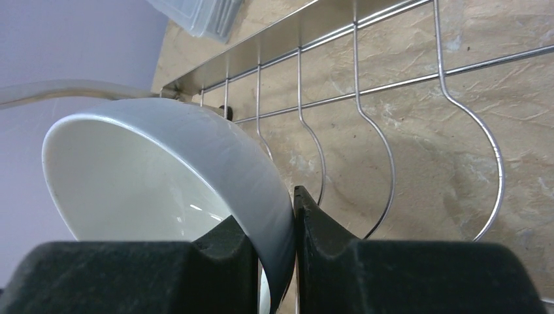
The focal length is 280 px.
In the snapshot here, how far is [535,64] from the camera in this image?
5.20 inches

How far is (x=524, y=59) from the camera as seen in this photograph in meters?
0.14

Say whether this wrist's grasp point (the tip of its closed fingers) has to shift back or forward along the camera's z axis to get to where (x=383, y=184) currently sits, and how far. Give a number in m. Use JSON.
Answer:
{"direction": "forward", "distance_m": 0.029}

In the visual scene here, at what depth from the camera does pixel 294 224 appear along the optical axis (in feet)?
0.36

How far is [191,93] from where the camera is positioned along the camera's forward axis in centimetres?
26.2

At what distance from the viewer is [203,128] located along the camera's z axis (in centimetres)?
9.8

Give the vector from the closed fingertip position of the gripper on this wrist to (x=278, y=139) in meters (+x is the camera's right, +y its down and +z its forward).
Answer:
(-0.002, -0.035, 0.100)

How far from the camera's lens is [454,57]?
0.515 feet

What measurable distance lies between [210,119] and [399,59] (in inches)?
5.31

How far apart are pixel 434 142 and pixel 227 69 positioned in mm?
147

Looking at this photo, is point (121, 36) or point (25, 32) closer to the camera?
point (25, 32)

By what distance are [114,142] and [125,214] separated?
45 millimetres

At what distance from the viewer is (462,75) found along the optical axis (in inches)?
6.03

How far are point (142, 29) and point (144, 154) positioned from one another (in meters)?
0.42

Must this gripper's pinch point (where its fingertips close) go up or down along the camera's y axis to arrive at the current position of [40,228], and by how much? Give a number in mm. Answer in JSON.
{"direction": "down", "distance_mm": 103}

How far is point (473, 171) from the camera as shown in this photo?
146 mm

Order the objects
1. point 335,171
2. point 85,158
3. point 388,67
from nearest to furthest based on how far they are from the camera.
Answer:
point 85,158 < point 388,67 < point 335,171

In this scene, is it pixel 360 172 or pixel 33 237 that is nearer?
pixel 360 172

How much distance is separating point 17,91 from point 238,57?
145 mm

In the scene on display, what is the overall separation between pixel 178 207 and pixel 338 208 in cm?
10.7

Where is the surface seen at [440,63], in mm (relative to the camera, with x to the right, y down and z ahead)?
(89, -56, 159)

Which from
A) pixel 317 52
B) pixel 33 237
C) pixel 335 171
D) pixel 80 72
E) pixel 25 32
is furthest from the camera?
pixel 33 237

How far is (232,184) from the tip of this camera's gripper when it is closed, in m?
0.06

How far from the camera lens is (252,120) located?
27.8 centimetres

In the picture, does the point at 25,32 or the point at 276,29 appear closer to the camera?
the point at 276,29

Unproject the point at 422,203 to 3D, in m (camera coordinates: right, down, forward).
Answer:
(0.080, 0.024, 0.161)

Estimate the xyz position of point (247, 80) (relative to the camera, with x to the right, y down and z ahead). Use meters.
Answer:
(-0.036, -0.083, 0.291)
